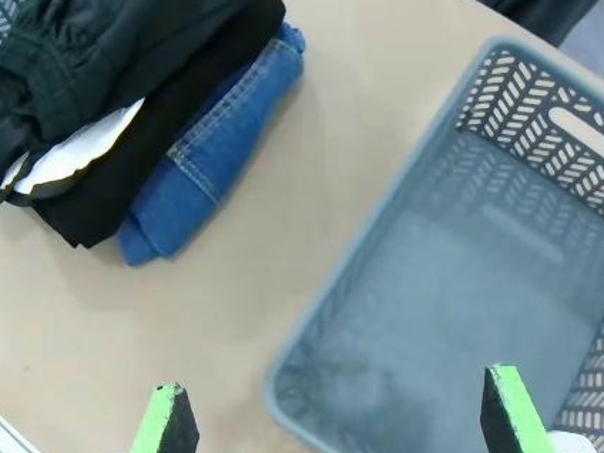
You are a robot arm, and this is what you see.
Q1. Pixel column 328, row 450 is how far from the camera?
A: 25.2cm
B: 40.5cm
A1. A

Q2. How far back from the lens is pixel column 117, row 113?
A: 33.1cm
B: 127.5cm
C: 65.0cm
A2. A

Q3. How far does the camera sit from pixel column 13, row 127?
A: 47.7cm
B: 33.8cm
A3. B

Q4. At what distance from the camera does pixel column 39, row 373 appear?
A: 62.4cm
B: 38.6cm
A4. B

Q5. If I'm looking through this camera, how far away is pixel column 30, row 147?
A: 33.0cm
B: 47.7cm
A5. A

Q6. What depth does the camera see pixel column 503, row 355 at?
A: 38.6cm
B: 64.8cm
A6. A

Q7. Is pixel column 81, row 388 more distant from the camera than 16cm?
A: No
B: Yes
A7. B

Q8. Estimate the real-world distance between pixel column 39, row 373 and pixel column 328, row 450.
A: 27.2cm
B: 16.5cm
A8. A

